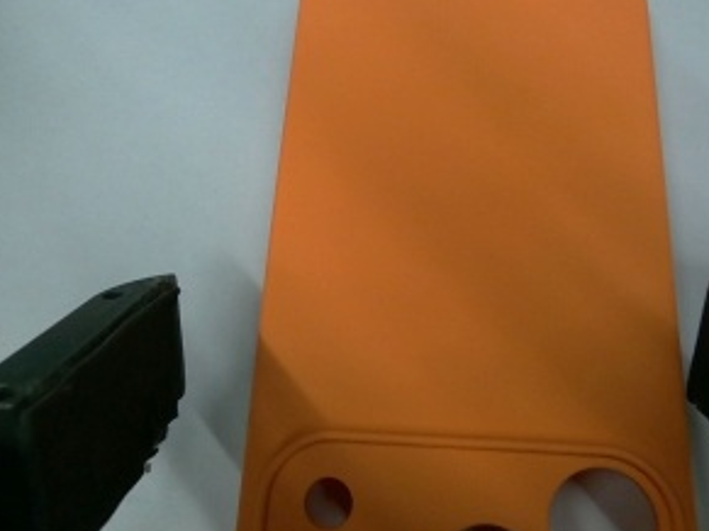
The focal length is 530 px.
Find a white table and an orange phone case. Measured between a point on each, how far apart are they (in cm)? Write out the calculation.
White table: at (49, 120), depth ≈ 12.4 cm
Orange phone case: at (469, 205), depth ≈ 10.0 cm
Gap across the image ≈ 9.7 cm
Depth gap = 12.4 − 10.0 = 2.4 cm
Straight-line distance = √(gap across the image² + depth gap²) = √(9.7² + 2.4²) = 10.0 cm
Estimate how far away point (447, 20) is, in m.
0.112
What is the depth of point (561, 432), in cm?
8.7
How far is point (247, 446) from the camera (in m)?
0.090
